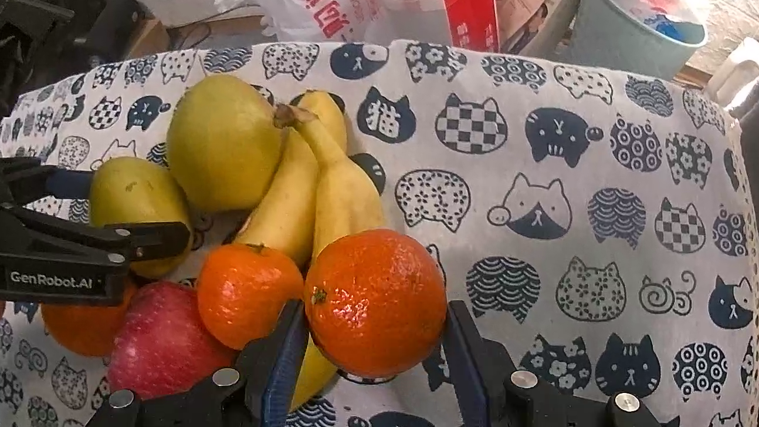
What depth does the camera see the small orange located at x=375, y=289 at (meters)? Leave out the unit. 0.100
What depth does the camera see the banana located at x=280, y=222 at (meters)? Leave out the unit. 0.178
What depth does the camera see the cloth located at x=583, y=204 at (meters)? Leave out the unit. 0.186
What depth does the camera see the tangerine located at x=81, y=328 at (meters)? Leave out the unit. 0.145
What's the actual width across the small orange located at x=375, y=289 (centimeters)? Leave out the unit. 4.2
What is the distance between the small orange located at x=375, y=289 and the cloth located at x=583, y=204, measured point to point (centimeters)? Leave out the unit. 15.2
